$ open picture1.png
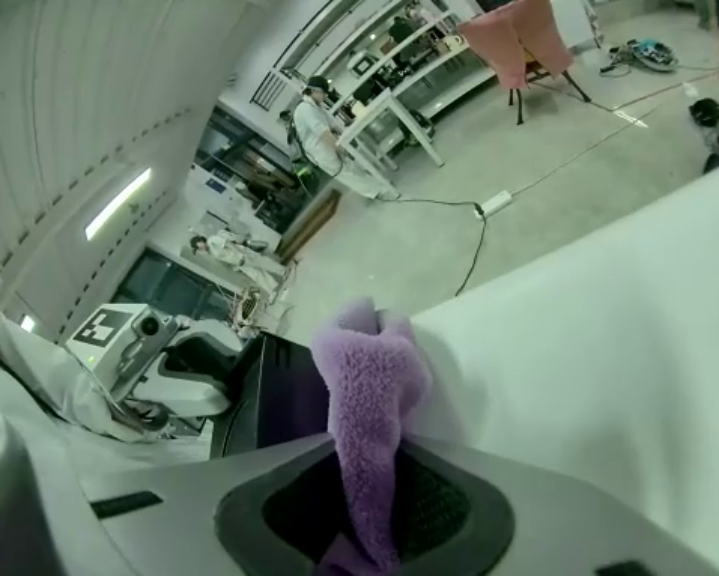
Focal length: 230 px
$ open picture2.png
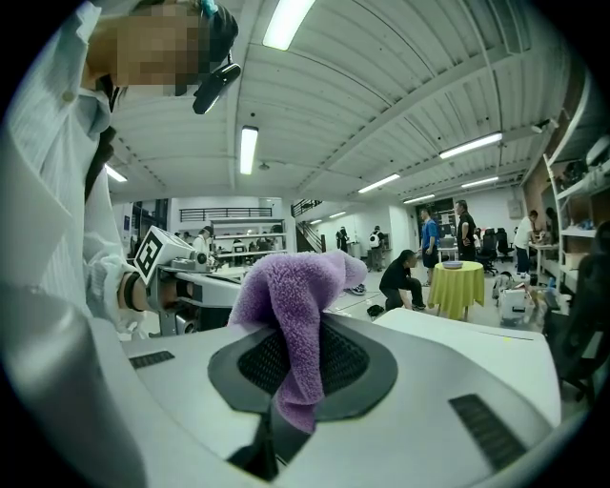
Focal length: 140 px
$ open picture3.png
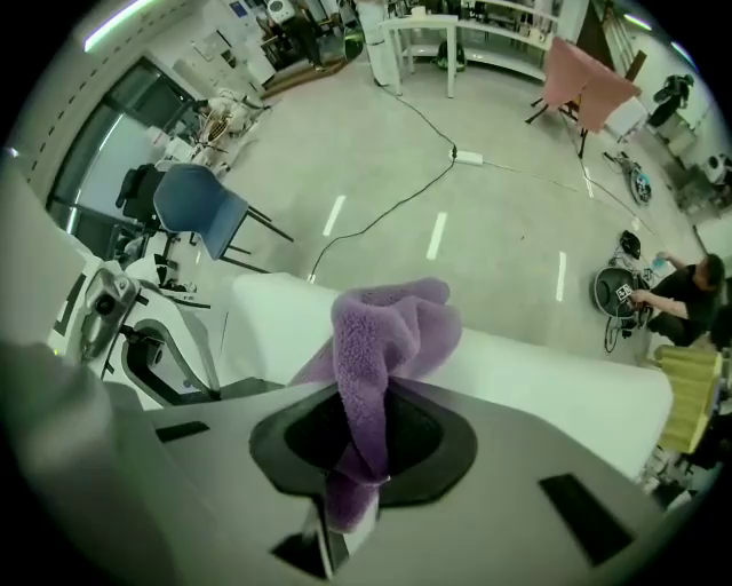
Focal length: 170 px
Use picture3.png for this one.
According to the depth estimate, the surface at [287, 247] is 119 cm from the camera.
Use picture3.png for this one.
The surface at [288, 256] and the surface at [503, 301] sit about 141 cm from each other.
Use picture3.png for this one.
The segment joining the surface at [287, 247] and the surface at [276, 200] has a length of 51 cm.
